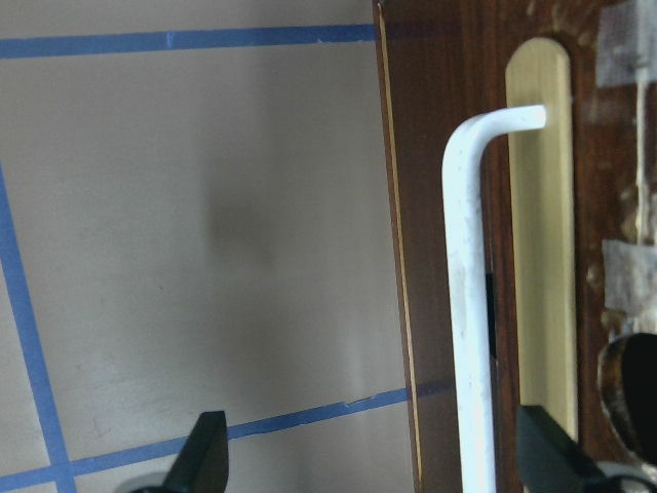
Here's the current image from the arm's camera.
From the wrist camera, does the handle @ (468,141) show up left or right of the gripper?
Right.
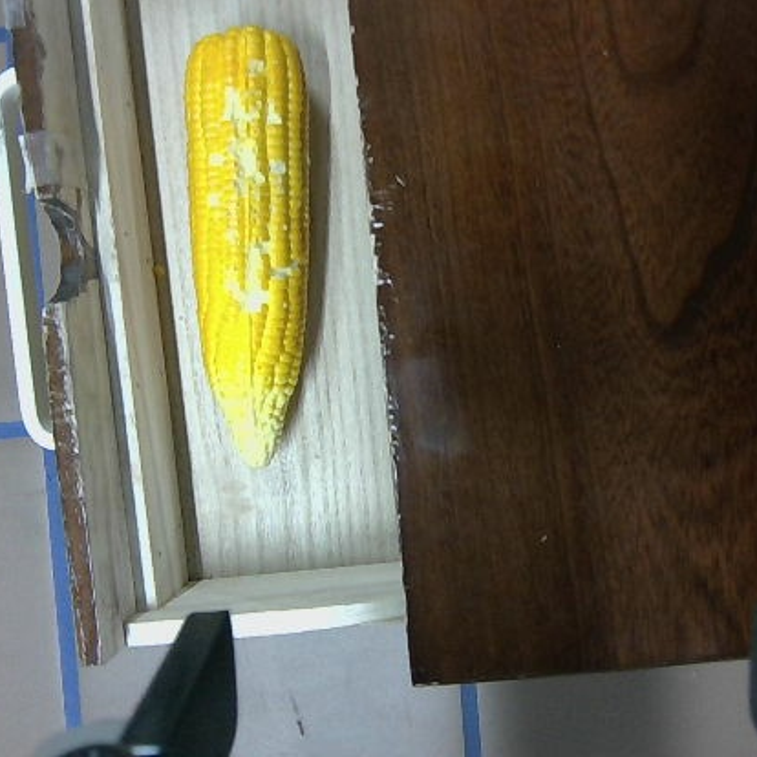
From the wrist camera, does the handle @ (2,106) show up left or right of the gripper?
Left.
